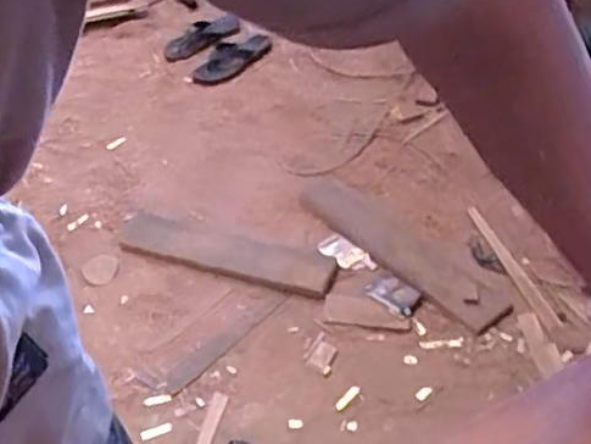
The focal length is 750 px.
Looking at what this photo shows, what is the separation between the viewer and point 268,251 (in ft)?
5.631

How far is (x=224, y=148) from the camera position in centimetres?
208.3

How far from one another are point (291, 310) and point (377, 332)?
18.5 cm

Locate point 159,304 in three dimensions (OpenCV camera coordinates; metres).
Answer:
(-0.301, 0.181, 1.627)

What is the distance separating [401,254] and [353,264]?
10.8 cm

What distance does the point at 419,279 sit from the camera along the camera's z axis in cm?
164.7

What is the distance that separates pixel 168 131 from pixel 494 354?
1.136m

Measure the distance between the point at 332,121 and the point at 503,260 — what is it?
2.255 ft

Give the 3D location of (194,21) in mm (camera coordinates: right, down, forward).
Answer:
(-340, -669, 2514)

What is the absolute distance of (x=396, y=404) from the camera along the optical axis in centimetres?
143.1

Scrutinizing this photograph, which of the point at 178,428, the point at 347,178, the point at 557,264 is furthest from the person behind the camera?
the point at 347,178

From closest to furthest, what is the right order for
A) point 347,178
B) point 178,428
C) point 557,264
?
1. point 178,428
2. point 557,264
3. point 347,178

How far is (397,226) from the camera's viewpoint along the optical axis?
1.781 m

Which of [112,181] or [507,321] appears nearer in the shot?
[507,321]

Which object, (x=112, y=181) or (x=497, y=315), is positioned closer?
(x=497, y=315)

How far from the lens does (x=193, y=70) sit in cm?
235.5

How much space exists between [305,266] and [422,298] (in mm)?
264

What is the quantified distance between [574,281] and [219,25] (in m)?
1.470

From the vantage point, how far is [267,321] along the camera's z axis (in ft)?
5.244

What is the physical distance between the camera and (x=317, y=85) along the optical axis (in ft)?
7.273

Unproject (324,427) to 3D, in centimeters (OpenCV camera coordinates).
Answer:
(5.5, 38.7, 140.9)

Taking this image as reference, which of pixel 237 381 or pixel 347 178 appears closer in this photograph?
pixel 237 381

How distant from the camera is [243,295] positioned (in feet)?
5.357
